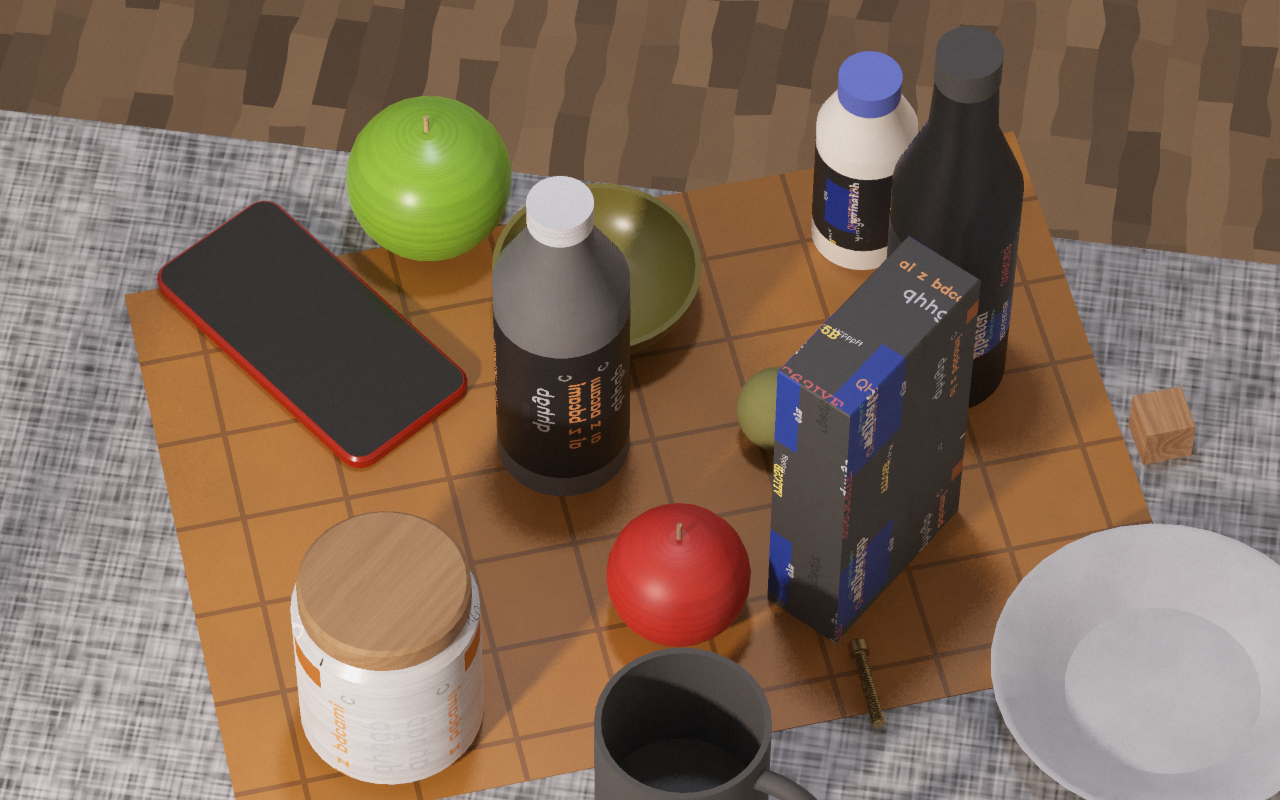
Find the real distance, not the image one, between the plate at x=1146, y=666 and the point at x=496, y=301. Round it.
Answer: About 34 centimetres.
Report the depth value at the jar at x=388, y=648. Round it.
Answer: About 218 centimetres.
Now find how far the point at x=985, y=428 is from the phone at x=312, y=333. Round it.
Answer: About 32 centimetres.
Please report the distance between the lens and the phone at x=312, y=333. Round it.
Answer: About 240 centimetres.
